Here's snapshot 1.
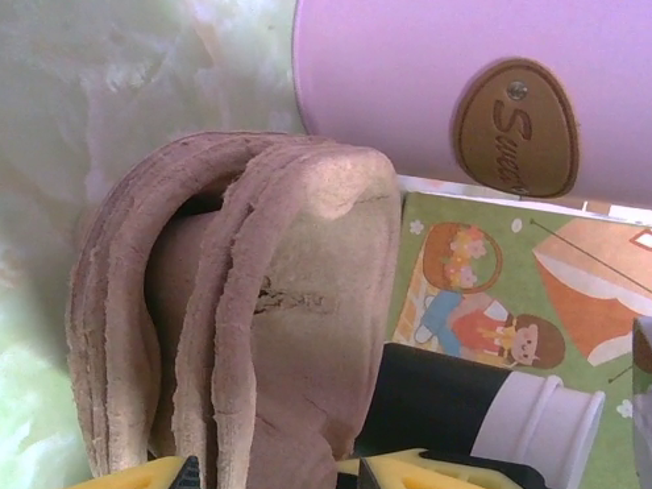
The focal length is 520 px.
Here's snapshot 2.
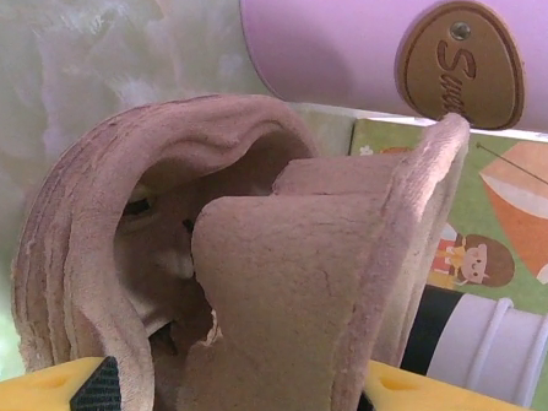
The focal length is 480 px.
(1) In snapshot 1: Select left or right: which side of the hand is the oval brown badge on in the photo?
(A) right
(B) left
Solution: A
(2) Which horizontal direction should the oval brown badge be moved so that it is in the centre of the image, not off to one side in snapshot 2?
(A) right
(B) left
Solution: B
